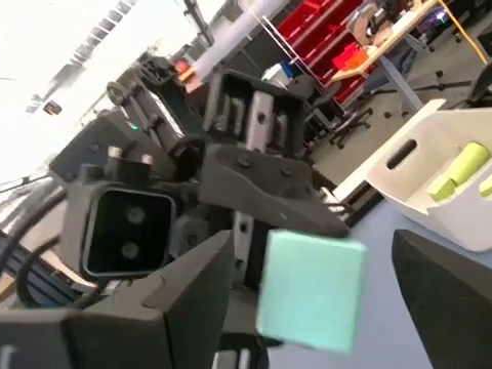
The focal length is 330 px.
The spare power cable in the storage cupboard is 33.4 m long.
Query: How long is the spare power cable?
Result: 33.4 m
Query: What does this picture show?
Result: It shows a pale green block near black gripper fingers, with black robotic hardware behind it, a light-coloured bin to the right, and red storage units and a wooden table in the background.
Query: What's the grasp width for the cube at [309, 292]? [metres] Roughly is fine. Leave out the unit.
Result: 0.03
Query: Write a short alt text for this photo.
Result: A tilted view of black robot equipment behind a mint green block in a workshop.
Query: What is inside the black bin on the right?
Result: The bin is white; it holds yellow-green pieces.
